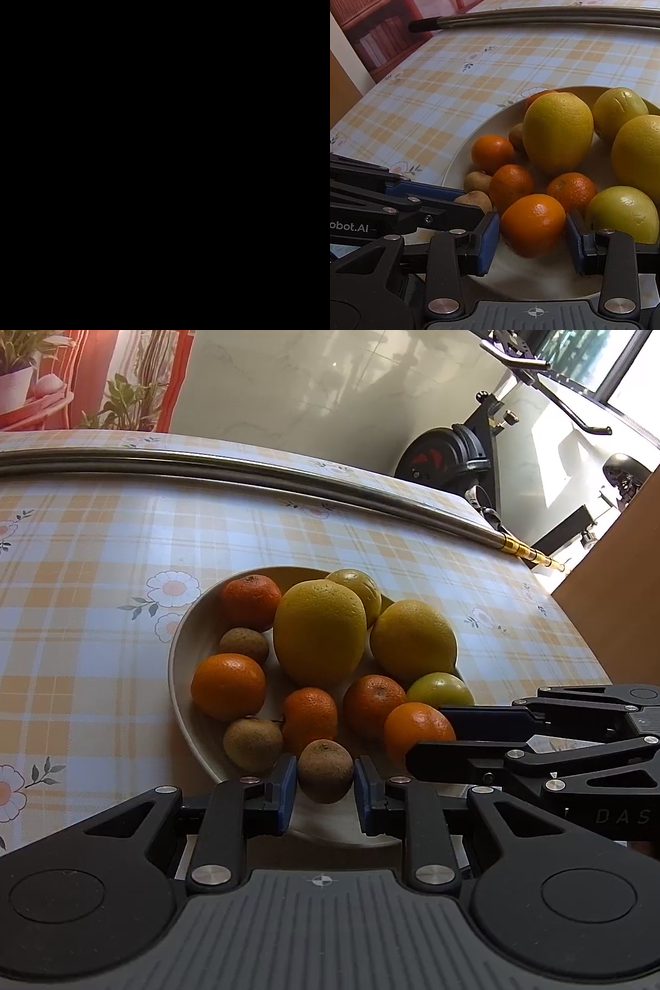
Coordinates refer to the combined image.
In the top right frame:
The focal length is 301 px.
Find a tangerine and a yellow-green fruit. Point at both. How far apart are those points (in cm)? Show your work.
Tangerine: at (533, 225), depth ≈ 14.2 cm
Yellow-green fruit: at (622, 215), depth ≈ 15.5 cm
Gap across the image ≈ 4.8 cm
Depth gap = 15.5 − 14.2 = 1.3 cm
Straight-line distance = √(gap across the image² + depth gap²) = √(4.8² + 1.3²) = 5.0 cm
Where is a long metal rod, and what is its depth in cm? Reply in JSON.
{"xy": [627, 18], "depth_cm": 37.3}
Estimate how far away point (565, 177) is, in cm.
19.9
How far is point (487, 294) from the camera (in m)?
0.191
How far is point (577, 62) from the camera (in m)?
0.357
